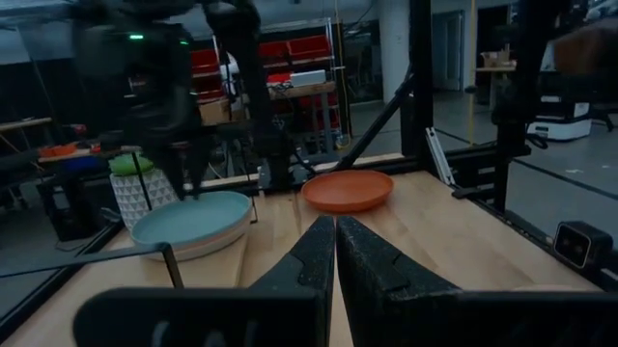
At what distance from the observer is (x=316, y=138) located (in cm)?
346.5

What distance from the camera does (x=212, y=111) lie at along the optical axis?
258.0 cm

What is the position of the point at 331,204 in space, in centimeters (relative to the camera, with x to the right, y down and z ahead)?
(4.1, 5.7, 63.2)

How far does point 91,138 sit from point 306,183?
336.7 centimetres

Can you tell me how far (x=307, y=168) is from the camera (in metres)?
0.878

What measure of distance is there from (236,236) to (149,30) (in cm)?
29.8

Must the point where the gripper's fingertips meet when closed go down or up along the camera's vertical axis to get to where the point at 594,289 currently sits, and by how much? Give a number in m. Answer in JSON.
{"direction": "down", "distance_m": 0.115}

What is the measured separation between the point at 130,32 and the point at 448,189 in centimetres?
65.7

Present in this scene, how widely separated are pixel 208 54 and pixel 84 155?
5.237 ft

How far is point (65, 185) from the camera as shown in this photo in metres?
2.526

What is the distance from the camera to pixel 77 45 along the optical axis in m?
0.288

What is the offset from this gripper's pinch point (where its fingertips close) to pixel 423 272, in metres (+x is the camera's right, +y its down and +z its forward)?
(0.013, 0.001, -0.045)

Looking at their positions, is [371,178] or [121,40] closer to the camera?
[121,40]

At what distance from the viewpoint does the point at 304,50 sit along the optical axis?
3647 millimetres

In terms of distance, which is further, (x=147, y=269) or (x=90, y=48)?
(x=147, y=269)

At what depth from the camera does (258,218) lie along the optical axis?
66.7cm

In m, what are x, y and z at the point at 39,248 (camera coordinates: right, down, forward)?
(-2.255, 0.595, 2.562)

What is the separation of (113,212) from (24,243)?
2.848 meters

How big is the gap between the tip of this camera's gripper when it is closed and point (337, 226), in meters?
0.017

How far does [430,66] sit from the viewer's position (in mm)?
747

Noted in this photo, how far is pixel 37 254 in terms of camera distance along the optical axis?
245.7cm

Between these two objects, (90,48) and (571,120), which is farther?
(571,120)

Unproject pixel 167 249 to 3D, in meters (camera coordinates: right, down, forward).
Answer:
(-0.096, 0.049, 0.208)

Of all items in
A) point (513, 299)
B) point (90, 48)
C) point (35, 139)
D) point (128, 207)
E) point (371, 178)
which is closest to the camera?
point (513, 299)

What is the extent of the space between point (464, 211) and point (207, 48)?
11.335ft

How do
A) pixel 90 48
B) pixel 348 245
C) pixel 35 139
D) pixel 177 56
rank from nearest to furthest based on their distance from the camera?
pixel 348 245 → pixel 90 48 → pixel 177 56 → pixel 35 139

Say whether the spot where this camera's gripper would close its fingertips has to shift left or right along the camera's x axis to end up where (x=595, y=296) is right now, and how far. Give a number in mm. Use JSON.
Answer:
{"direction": "right", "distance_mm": 22}
